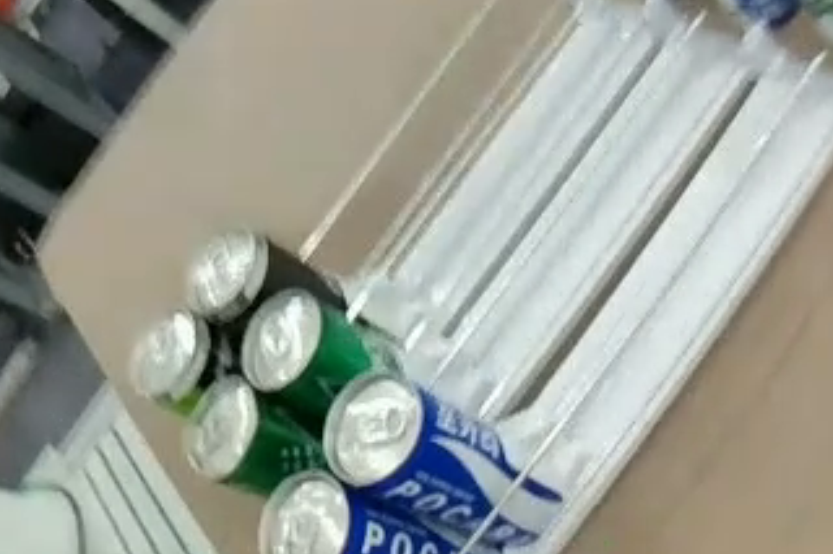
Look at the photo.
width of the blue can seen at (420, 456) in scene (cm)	5.3
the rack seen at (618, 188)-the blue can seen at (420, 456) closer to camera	blue can
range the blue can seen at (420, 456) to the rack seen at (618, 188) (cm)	23.9
